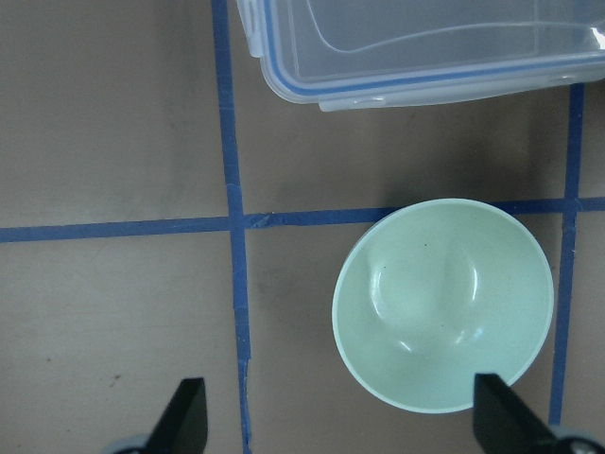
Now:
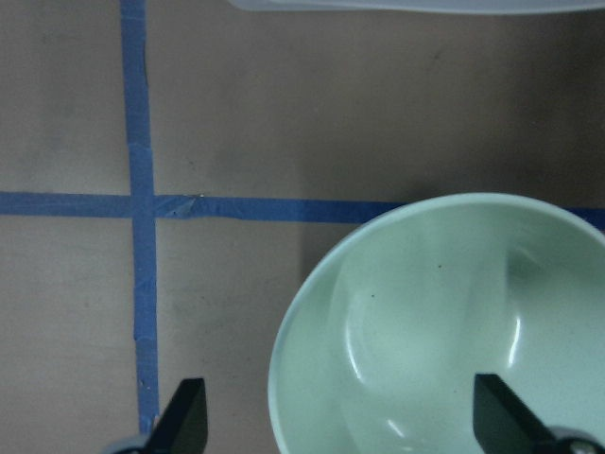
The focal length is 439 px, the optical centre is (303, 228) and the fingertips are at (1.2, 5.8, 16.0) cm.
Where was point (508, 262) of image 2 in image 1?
[467, 239]
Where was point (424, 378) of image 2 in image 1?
[422, 318]
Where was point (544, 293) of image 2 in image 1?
[489, 256]
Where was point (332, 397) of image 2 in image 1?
[367, 332]
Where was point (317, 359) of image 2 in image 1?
[355, 308]
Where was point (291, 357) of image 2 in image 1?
[343, 309]
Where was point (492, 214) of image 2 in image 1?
[454, 210]
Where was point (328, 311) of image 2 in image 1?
[359, 279]
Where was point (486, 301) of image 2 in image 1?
[456, 264]
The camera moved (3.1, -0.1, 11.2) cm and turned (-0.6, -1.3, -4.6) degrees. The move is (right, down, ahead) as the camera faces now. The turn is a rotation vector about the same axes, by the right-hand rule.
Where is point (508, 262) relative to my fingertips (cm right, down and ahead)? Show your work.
Same point in image 1: (467, 239)
Lens distortion: small
Corrected for the turn = (467, 239) rotated by (0.6, 1.3, 4.6) degrees = (477, 248)
Shift in x = 477 − 508 = -31 px
Pixels from centre = 477 − 303 = 174 px
Depth = (focal length × move right − pixels from centre × move ahead) / shift = (439 × 3.1 − 174 × 11.2) / (-31) = (1360.9 − 1948.8) / (-31) = -587.9 / (-31) = 19.0 cm
Right of the camera = (x − centre x) × depth / focal length = (508 − 303) × 19.0 / 439 = 8.9 cm
Down from the camera = (y − centre y) × depth / focal length = (262 − 228) × 19.0 / 439 = 1.5 cm
Offset = (right, down, depth) − fingertips = (8.9, 1.5, 19.0) − (1.2, 5.8, 16.0) = (7.7, -4.3, 3.0) cm
Is that point where the fingertips would close? no
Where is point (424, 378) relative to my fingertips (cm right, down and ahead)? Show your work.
Same point in image 1: (422, 318)
Lens distortion: small
Corrected for the turn = (422, 318) rotated by (0.6, 1.3, 4.6) degrees = (425, 323)
Shift in y = 323 − 378 = -55 px
Pixels from centre = 323 − 228 = 95 px
Depth = (focal length × move down − pixels from centre × move ahead) / shift = (439 × (-0.1) − 95 × 11.2) / (-55) = (-43.9 − 1064) / (-55) = -1107.9 / (-55) = 20.1 cm
Right of the camera = (x − centre x) × depth / focal length = (424 − 303) × 20.1 / 439 = 5.5 cm
Down from the camera = (y − centre y) × depth / focal length = (378 − 228) × 20.1 / 439 = 6.9 cm
Offset = (right, down, depth) − fingertips = (5.5, 6.9, 20.1) − (1.2, 5.8, 16.0) = (4.3, 1.1, 4.1) cm
Is that point where the fingertips would close? no
